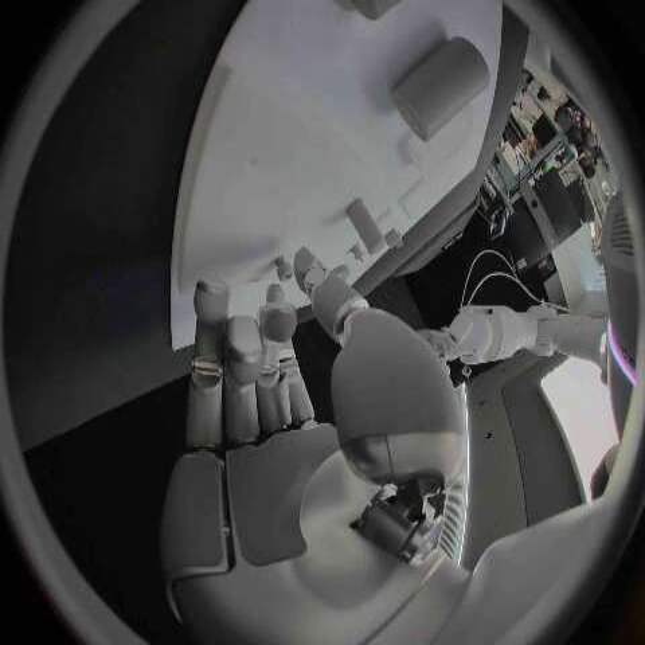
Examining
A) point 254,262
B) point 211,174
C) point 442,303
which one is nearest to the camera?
point 211,174

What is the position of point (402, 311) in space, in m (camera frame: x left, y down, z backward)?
(-1.233, -0.111, -2.432)

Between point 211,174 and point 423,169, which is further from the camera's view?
point 423,169

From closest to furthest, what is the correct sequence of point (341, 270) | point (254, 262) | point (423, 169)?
point (254, 262) < point (423, 169) < point (341, 270)

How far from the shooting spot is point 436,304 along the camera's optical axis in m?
2.987

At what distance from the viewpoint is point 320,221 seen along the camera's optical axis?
0.457 feet

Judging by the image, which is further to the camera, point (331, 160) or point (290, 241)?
point (290, 241)

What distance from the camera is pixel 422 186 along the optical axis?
0.634 feet

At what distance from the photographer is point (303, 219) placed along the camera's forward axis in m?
0.125

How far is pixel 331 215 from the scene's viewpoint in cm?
14.2

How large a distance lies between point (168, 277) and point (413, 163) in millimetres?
236

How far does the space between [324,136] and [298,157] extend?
0.056 ft

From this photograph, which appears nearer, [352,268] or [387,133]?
[387,133]

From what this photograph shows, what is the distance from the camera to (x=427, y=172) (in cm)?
17.0

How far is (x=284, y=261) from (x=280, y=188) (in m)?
0.057

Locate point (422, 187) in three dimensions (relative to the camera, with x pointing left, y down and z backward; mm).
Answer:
(-146, -147, -198)

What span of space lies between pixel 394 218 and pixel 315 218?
16.8cm

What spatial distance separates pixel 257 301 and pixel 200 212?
137mm

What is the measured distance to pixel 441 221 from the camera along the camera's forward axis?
467 millimetres

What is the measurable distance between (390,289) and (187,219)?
98.34 inches

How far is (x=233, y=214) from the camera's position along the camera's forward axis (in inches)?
3.27

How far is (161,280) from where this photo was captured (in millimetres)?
104

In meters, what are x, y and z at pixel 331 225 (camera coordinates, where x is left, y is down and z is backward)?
(-0.013, -0.069, -0.154)
